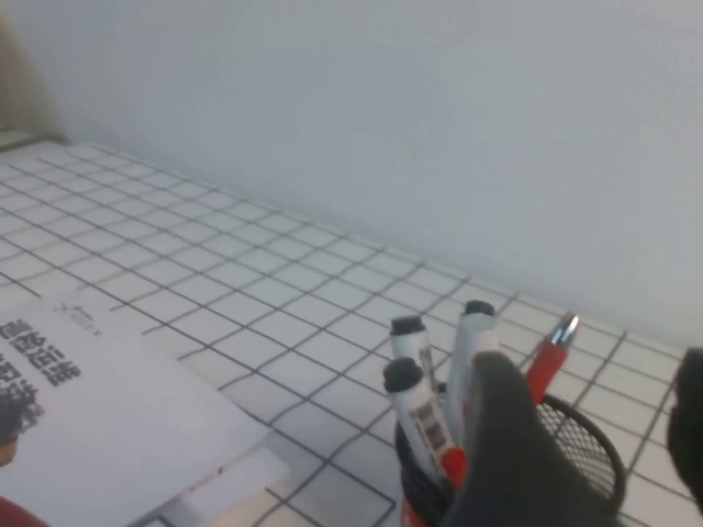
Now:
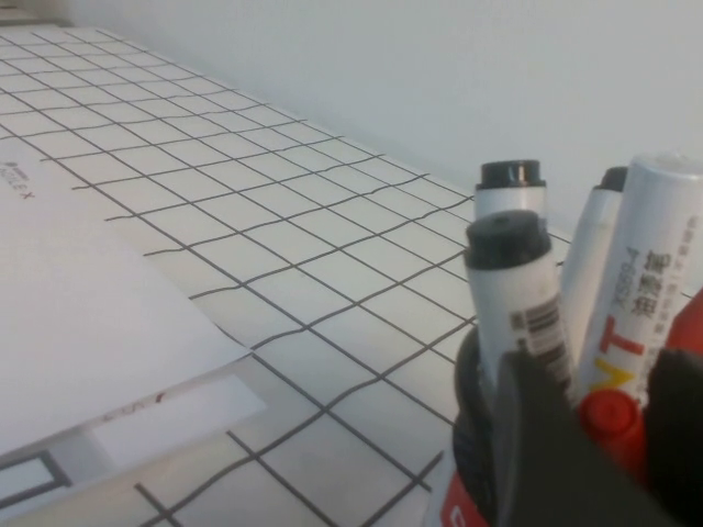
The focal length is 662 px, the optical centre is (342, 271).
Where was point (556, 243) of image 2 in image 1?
[492, 296]
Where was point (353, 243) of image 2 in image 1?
[333, 322]
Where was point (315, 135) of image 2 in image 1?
[291, 224]
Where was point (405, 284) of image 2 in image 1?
[376, 352]
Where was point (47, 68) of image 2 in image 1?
[61, 194]
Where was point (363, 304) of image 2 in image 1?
[346, 374]
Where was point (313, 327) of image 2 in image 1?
[311, 398]
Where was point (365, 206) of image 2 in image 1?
[338, 287]
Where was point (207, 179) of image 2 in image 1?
[212, 282]
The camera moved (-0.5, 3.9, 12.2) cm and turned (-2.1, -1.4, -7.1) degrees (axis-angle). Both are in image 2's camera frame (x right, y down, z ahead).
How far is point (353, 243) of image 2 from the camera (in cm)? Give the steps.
Match in image 1: (333, 322)
Lens distortion: small
Corrected for the turn = (333, 322) rotated by (2.1, 1.4, 7.1) degrees = (344, 297)
Parallax in y = 297 - 243 = 54 px
Pixels from centre = 297 - 271 = 26 px
Depth = (focal length · move down - pixels from centre · move ahead) / parallax = (662 · 3.9 - 26 · 12.2) / 54 = (2581.8 - 317.2) / 54 = 2264.6 / 54 = 41.9 cm
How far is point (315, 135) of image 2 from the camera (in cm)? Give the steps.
Match in image 1: (291, 224)
Lens distortion: small
Corrected for the turn = (291, 224) rotated by (2.1, 1.4, 7.1) degrees = (315, 195)
Parallax in y = 195 - 135 = 60 px
Pixels from centre = 195 - 271 = -76 px
Depth = (focal length · move down - pixels from centre · move ahead) / parallax = (662 · 3.9 - (-76) · 12.2) / 60 = (2581.8 - (-927.2)) / 60 = 3509 / 60 = 58.5 cm
